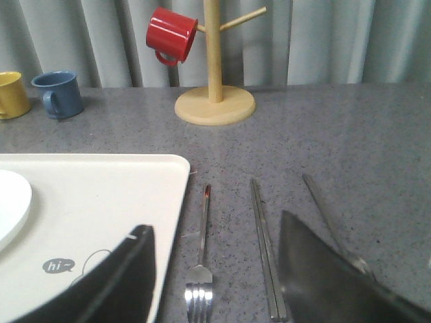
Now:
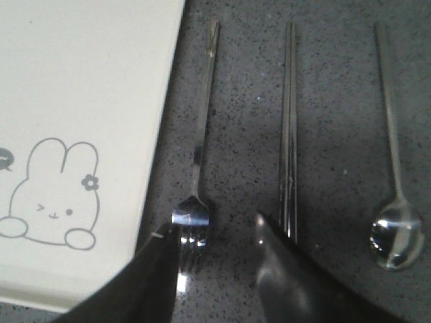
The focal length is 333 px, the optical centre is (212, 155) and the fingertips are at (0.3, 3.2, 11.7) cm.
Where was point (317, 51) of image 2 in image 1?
[271, 190]
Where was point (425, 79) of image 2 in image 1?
[343, 196]
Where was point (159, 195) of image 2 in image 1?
[176, 276]
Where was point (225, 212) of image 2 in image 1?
[224, 281]
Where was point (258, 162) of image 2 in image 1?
[244, 249]
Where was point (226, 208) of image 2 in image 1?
[225, 279]
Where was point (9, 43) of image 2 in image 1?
[82, 206]
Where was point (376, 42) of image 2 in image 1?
[306, 183]
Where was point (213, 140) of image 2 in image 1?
[212, 239]
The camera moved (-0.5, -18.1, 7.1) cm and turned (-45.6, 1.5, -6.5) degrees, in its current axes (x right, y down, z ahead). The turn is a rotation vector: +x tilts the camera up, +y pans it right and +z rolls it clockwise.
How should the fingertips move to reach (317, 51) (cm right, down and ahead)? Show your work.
Same point in image 1: (271, 190)
Lens distortion: small
Without the rotation = (271, 190) rotated by (45.6, -1.5, 6.5) degrees = (290, -110)
Disparity in y = -110 − 51 = -161 px
Pixels from centre = -110 − 155 = -265 px
Depth = (focal length × move down − pixels from centre × move ahead) ÷ disparity = (333 × (-18.1) − (-265) × 7.1) ÷ (-161) = (-6027.3 − (-1881.5)) ÷ (-161) = -4145.8 ÷ (-161) = 25.8 cm
Right of the camera = (x − centre x) × depth ÷ focal length = (317 − 212) × 25.8 ÷ 333 = 8.1 cm
Down from the camera = (y − centre y) × depth ÷ focal length = (51 − 155) × 25.8 ÷ 333 = -8.1 cm
Offset = (right, down, depth) − fingertips = (8.1, -8.1, 25.8) − (0.3, 3.2, 11.7) = (7.8, -11.3, 14.1) cm
Between the fingers? no
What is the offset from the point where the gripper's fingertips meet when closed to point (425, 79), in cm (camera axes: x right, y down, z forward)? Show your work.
Same point in image 1: (343, 196)
Lens distortion: small
Without the rotation = (343, 196) rotated by (45.6, -1.5, 6.5) degrees = (374, -88)
Disparity in y = -88 − 79 = -167 px
Pixels from centre = -88 − 155 = -243 px
Depth = (focal length × move down − pixels from centre × move ahead) ÷ disparity = (333 × (-18.1) − (-243) × 7.1) ÷ (-167) = (-6027.3 − (-1725.3)) ÷ (-167) = -4302 ÷ (-167) = 25.8 cm
Right of the camera ≈ 16.4 cm
Down from the camera ≈ -5.7 cm
Offset = (right, down, depth) − fingertips = (16.4, -5.7, 25.8) − (0.3, 3.2, 11.7) = (16.1, -8.9, 14.1) cm
Between the fingers? no
